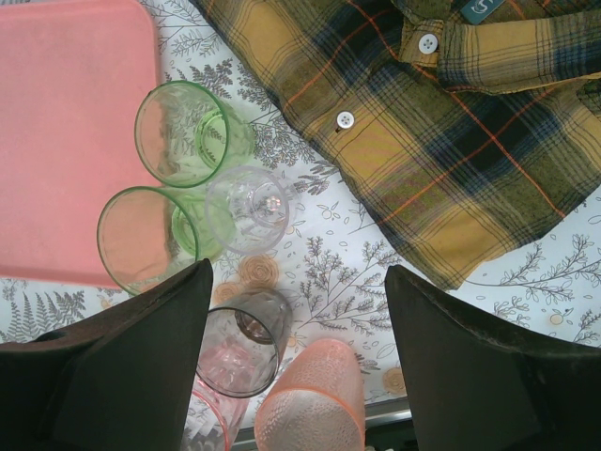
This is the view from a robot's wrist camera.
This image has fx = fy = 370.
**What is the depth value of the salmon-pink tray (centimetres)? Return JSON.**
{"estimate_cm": 36.5}

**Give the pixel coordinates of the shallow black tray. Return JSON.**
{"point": null}

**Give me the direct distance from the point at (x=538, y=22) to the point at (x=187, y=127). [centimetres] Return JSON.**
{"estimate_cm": 27.6}

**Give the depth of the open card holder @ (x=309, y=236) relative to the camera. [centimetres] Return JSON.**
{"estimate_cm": null}

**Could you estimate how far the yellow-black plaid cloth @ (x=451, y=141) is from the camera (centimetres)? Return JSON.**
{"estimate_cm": 25.6}

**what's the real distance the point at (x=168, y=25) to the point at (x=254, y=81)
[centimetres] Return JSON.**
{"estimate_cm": 9.5}

